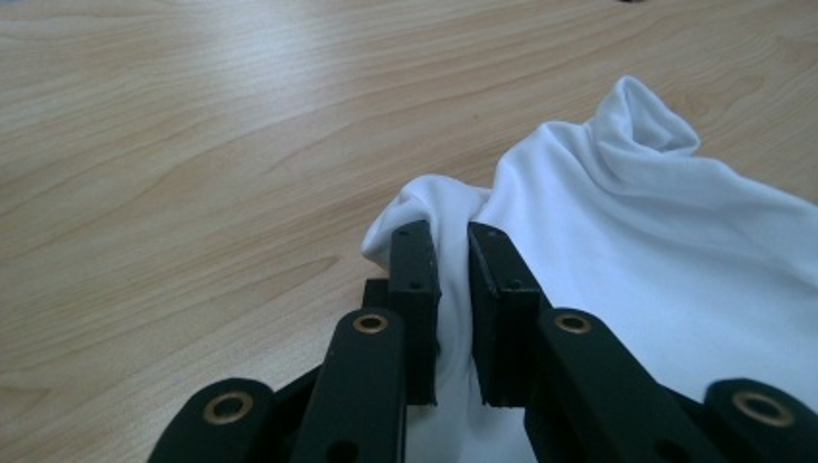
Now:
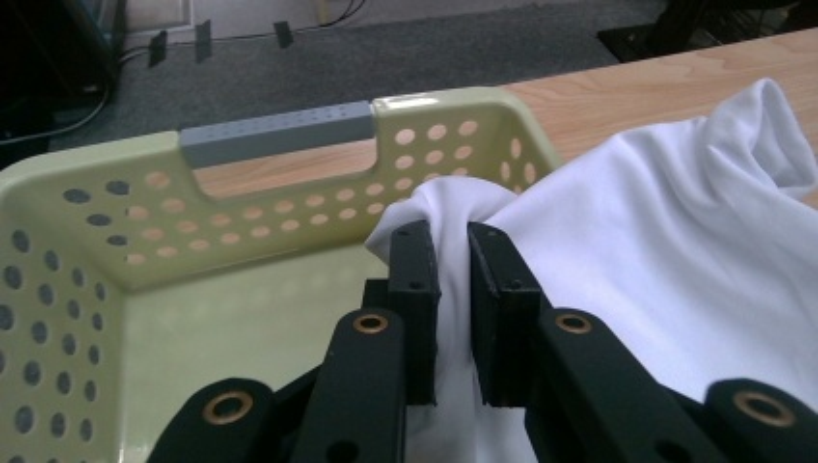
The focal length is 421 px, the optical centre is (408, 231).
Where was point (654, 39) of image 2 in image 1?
out of view
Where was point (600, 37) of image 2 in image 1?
out of view
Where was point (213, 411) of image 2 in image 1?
on the gripper
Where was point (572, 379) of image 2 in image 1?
on the gripper
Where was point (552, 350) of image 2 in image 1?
on the gripper
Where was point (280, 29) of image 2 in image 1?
out of view
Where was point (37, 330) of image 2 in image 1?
out of view
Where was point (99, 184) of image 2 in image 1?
out of view
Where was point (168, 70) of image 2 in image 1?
out of view
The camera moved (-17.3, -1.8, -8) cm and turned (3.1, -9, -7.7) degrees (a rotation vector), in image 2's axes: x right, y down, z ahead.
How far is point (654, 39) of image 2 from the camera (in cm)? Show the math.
In image 1: out of view, so can't triangulate
Depth by eye ≈ 139.6 cm
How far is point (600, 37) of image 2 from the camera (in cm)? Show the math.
In image 1: out of view, so can't triangulate
Depth by eye ≈ 147.2 cm
